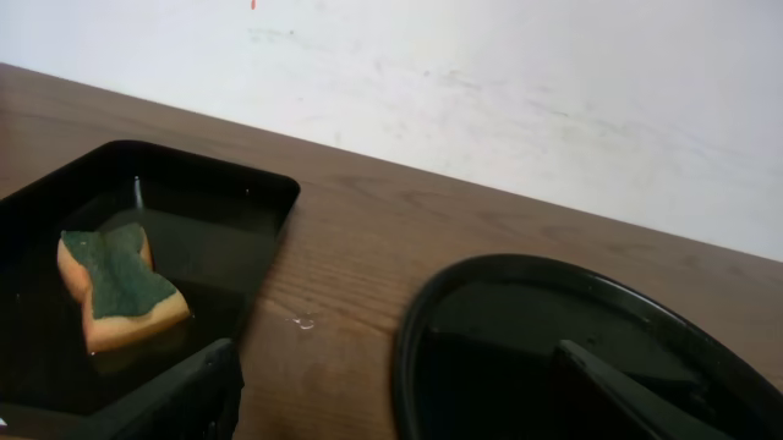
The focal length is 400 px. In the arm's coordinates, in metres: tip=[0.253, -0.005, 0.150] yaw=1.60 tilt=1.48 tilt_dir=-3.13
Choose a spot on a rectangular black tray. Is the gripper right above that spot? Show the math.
Rectangular black tray: at (211, 205)
Spot straight below the gripper: below the image
Offset right in the image ≈ -0.147 m
Offset up in the image ≈ 0.281 m
Image right, in the arm's axes = (cos(yaw), sin(yaw)) = (cos(1.60), sin(1.60)) = (-0.029, 1.000)
Image up, in the arm's axes = (-sin(yaw), cos(yaw)) = (-1.000, -0.029)
Move = offset right × image right + offset up × image up = -0.147 × (-0.029, 1.000) + 0.281 × (-1.000, -0.029) = (-0.277, -0.155) m
Target = tip + move = (0.253, -0.005) + (-0.277, -0.155) = (-0.024, -0.160) m
Length of the move = √((-0.277)² + (-0.155)²) = 0.317 m
Lined up (within 0.02 m)? 0.317 ≥ 0.02, so no
